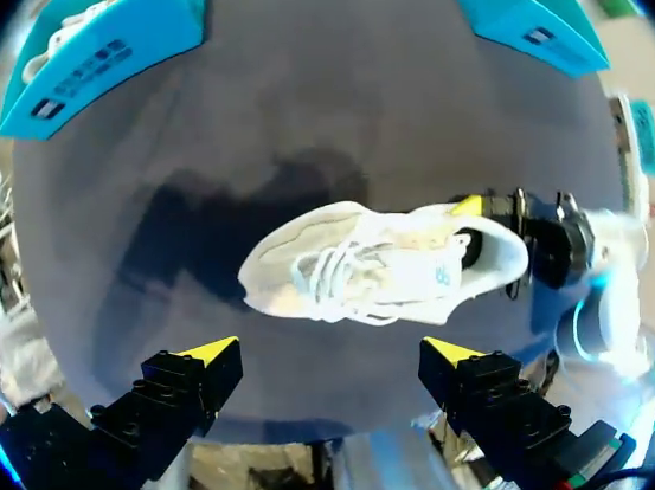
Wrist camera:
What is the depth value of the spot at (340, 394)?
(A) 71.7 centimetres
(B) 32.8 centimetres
B
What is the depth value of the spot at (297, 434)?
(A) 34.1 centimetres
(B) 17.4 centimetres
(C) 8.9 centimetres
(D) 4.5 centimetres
A
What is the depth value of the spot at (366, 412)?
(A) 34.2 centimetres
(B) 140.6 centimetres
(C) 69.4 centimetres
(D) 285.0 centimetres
A
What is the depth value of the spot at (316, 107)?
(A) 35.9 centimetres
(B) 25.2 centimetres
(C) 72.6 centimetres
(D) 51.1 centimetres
B
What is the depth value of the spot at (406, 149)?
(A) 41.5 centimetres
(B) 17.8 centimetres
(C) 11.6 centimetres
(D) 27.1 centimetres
D
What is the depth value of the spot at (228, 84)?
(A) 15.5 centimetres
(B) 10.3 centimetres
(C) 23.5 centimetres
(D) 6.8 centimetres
C
